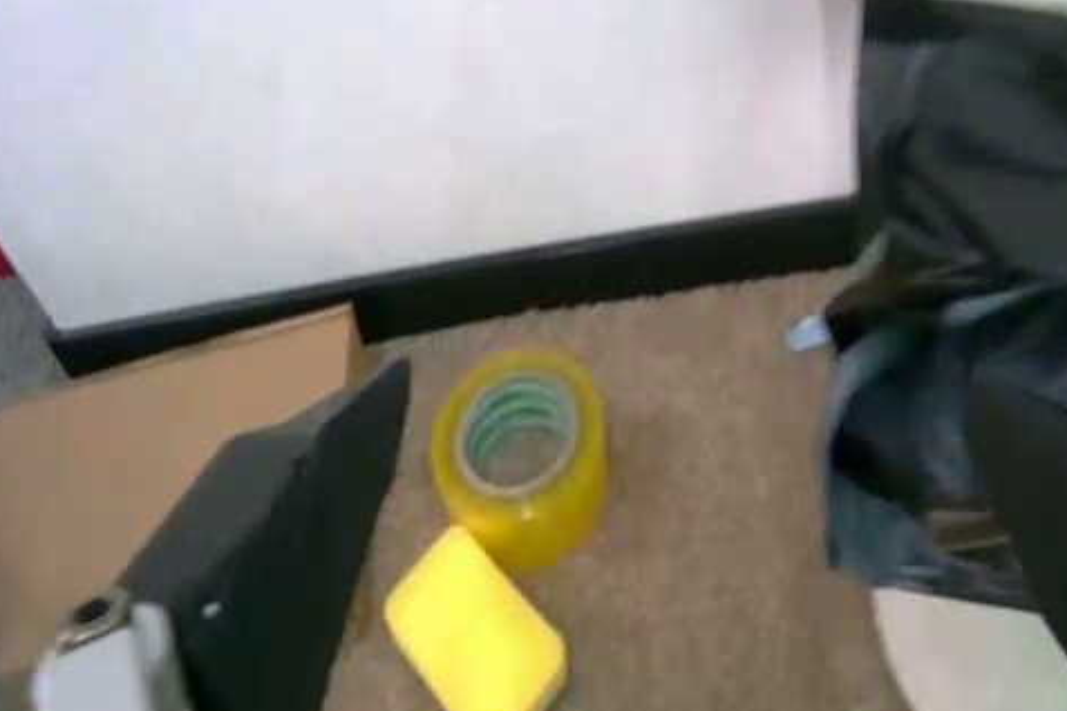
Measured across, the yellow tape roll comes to 12.0 centimetres.
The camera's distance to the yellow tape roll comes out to 54.3 centimetres.
